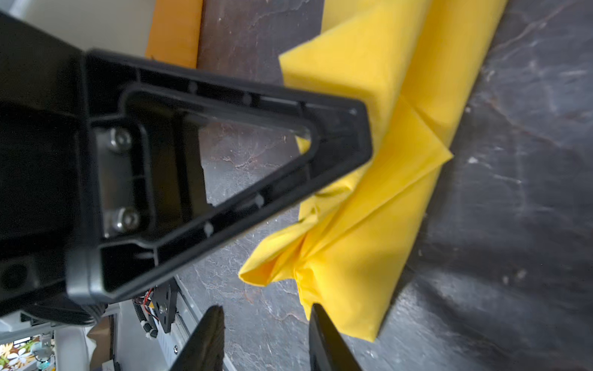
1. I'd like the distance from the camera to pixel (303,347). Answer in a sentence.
It's 15.8 cm away.
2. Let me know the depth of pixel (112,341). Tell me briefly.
Approximately 68.0 cm.
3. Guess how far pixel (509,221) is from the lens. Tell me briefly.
Roughly 9.2 cm.
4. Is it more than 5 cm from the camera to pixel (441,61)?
yes
